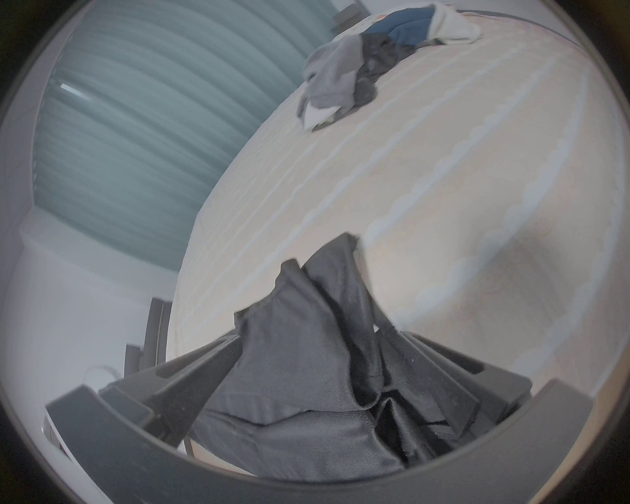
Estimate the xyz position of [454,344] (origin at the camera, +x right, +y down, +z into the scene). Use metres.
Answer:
(0.090, 0.059, 0.082)

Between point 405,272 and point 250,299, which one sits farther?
point 250,299

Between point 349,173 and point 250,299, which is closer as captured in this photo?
point 349,173

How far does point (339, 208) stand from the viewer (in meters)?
0.190

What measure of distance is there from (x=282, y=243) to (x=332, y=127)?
0.790 ft

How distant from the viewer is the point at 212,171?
134.1 centimetres

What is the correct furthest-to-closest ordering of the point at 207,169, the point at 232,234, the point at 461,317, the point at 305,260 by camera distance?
the point at 207,169, the point at 232,234, the point at 305,260, the point at 461,317

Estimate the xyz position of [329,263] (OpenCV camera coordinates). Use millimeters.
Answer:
(14, 10, 154)

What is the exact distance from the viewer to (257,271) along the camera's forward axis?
25.7 cm

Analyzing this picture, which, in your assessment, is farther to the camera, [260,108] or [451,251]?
[260,108]

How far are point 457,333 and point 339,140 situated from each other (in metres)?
0.287

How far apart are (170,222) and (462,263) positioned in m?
2.375

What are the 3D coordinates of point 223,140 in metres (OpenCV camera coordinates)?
(-0.778, -0.948, 1.178)

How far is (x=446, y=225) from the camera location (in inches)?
4.33

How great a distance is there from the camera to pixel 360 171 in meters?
0.189

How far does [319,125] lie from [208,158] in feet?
4.809

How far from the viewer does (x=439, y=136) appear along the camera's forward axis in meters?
0.131

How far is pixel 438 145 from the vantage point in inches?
5.11

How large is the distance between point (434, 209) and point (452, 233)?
2.6 cm

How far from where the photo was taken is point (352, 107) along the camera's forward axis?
0.251 meters

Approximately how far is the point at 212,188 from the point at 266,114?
0.872m

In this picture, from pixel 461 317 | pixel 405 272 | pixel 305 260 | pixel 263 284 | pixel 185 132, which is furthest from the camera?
pixel 185 132

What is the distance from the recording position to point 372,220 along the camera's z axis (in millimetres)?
157
